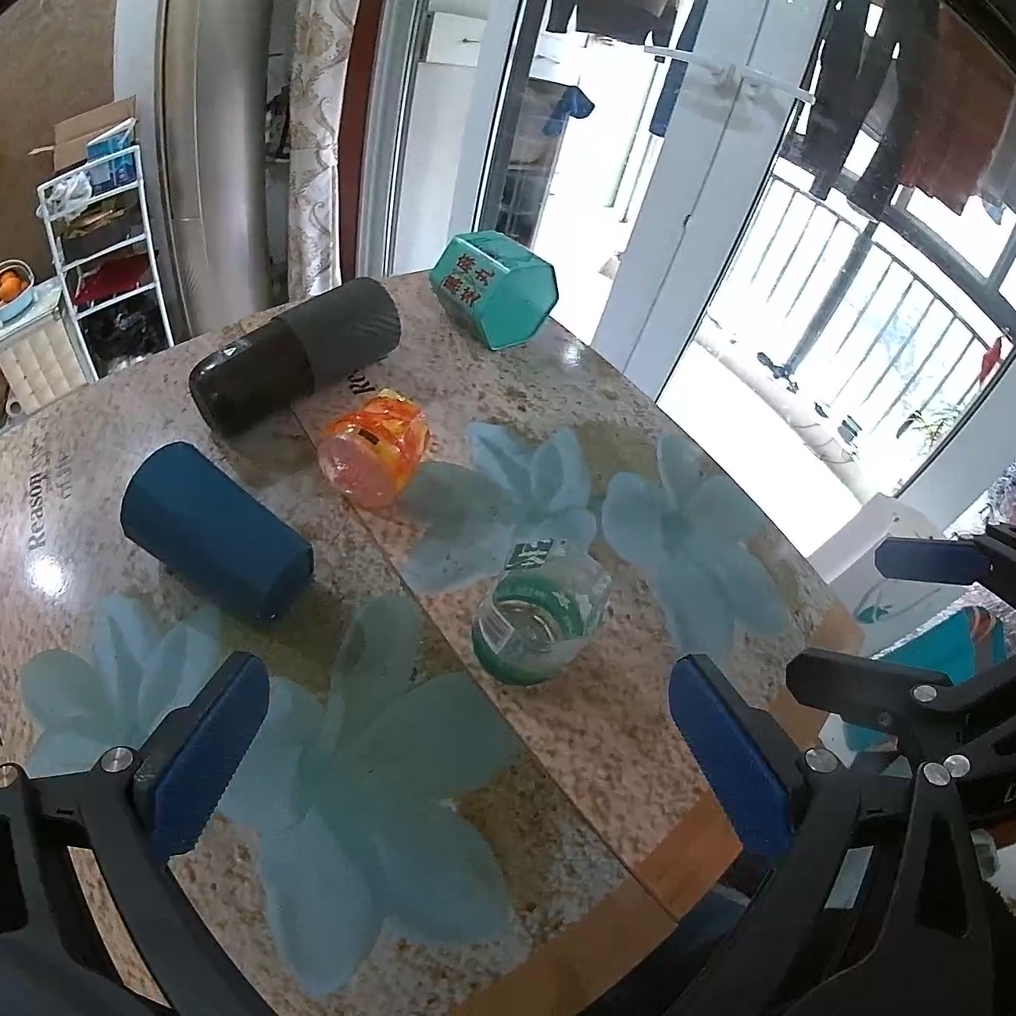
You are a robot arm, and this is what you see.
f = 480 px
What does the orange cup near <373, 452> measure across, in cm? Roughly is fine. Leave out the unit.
6
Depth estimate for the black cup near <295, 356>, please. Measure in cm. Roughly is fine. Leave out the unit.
34
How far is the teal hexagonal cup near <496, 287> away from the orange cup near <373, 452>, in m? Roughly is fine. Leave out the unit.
0.22
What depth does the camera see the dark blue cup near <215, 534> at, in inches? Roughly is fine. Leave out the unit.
9
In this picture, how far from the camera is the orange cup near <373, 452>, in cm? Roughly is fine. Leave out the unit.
29
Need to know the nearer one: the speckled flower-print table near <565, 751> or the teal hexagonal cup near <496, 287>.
speckled flower-print table
